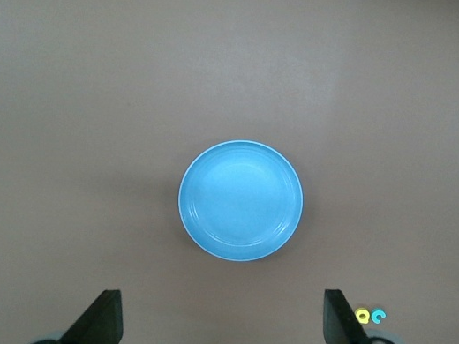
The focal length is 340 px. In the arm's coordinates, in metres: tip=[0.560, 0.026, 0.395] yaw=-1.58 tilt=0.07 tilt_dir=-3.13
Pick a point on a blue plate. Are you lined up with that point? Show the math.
Blue plate: at (239, 201)
Spot straight below the gripper: (238, 168)
Error right in the picture ≈ 0.000 m
Error up in the picture ≈ -0.056 m
Picture right, in the arm's axes = (cos(yaw), sin(yaw)) = (cos(-1.58), sin(-1.58)) = (-0.009, -1.000)
Picture up, in the arm's axes = (-sin(yaw), cos(yaw)) = (1.000, -0.009)
Move = error right · picture right + error up · picture up = 0.000 · (-0.009, -1.000) + (-0.056) · (1.000, -0.009) = (-0.056, 0.001) m
Target = tip + move = (0.560, 0.026) + (-0.056, 0.001) = (0.504, 0.027) m
Distance to move = √((-0.056)² + 0.001²) = 0.056 m
Lined up (within 0.02 m)? 0.056 ≥ 0.02, so no
